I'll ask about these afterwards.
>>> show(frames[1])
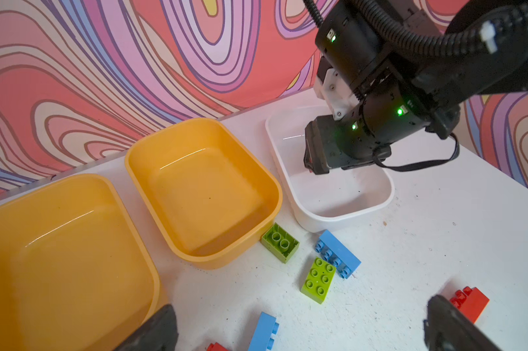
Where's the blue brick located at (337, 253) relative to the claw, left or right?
right
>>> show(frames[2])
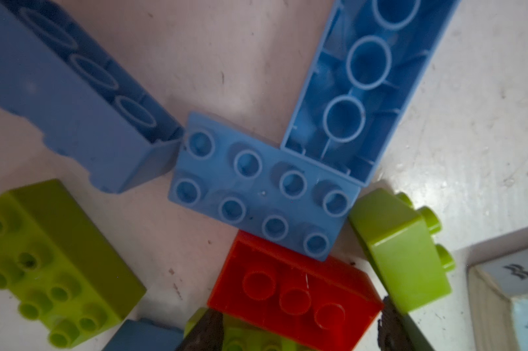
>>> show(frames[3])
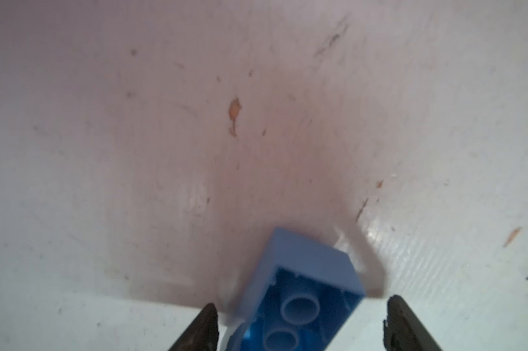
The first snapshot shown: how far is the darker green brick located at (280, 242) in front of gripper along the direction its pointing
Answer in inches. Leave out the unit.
8
